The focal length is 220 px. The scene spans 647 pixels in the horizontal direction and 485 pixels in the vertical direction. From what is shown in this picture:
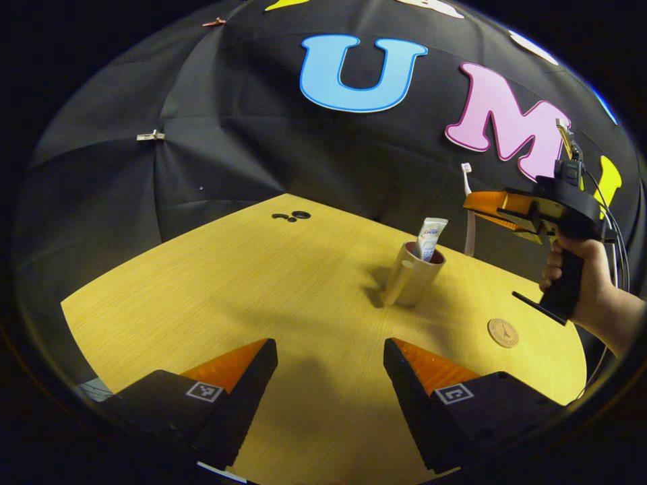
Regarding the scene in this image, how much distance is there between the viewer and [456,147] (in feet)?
1.30

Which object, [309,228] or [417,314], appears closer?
[417,314]

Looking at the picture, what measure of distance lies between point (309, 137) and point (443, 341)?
0.62 meters

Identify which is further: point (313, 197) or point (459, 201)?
point (313, 197)

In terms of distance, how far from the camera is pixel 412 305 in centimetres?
33.6

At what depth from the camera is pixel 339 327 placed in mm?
272

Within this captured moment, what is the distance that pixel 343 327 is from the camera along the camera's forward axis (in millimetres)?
271

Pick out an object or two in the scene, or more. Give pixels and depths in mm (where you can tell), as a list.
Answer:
- toothpaste (429, 237): 284 mm
- cup (412, 275)
- coaster (503, 333): 282 mm
- toothbrush (470, 233)
- wooden desktop (253, 283): 316 mm

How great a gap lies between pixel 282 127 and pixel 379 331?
0.62 meters

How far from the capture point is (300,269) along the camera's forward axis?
374mm

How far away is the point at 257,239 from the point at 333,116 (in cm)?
39.8

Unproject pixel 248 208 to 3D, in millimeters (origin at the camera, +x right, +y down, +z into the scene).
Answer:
(-208, -107, 565)

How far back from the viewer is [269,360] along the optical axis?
0.395 feet

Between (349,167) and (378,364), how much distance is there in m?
0.52

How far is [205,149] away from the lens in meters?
0.57

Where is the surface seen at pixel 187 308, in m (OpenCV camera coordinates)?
(-0.184, 0.099, 0.237)

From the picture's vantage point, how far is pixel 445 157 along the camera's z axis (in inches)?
16.60

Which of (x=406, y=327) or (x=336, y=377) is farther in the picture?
(x=406, y=327)
